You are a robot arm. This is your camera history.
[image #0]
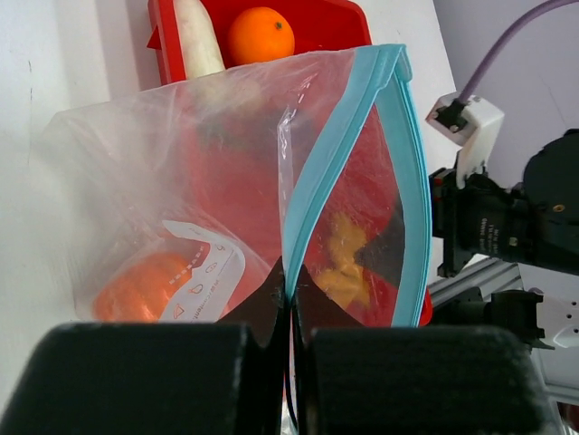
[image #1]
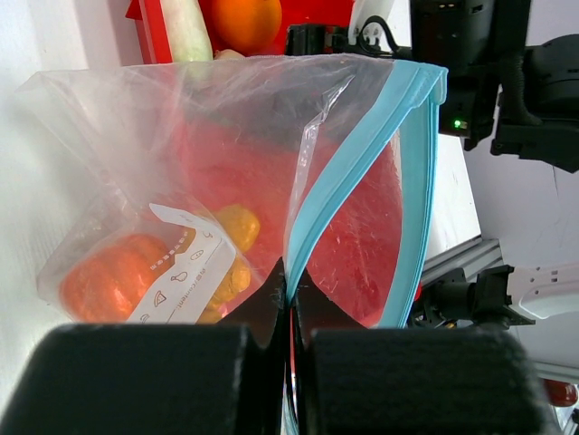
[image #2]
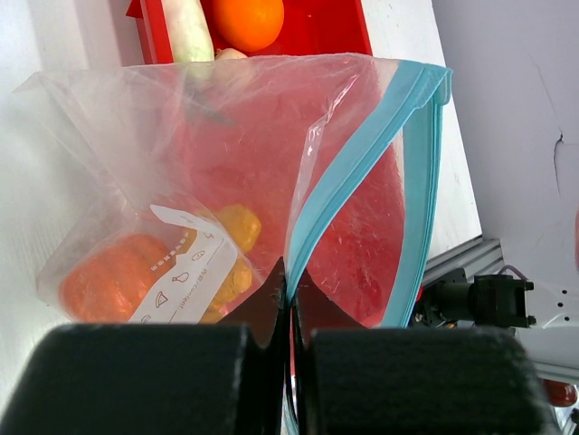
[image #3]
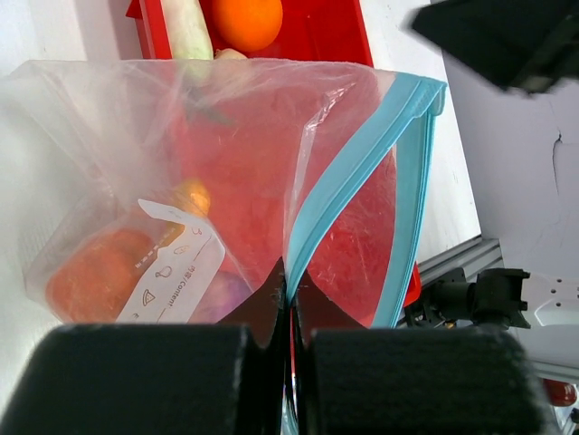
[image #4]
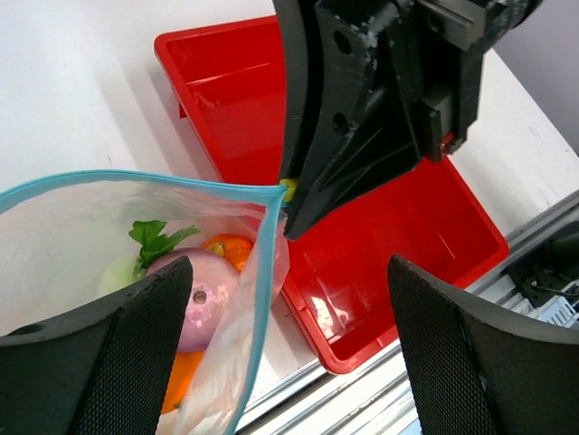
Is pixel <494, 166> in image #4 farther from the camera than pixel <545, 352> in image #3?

No

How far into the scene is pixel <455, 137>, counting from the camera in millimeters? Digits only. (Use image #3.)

771

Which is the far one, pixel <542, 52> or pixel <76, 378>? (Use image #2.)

pixel <542, 52>

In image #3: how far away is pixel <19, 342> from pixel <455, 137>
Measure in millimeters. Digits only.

807

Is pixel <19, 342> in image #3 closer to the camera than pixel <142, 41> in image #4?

Yes

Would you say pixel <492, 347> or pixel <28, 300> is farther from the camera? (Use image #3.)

pixel <28, 300>

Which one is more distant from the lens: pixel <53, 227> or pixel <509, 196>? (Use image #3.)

pixel <509, 196>

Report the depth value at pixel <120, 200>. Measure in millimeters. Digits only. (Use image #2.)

303

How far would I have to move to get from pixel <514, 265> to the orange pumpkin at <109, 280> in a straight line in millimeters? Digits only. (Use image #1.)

863

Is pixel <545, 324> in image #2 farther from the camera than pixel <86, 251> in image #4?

Yes

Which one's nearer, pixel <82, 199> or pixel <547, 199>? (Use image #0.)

pixel <547, 199>

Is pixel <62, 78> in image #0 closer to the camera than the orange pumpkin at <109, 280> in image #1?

No

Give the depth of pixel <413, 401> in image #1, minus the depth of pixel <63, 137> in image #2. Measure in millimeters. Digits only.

-261

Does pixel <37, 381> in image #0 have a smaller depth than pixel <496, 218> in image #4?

Yes

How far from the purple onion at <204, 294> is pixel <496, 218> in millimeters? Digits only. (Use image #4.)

483

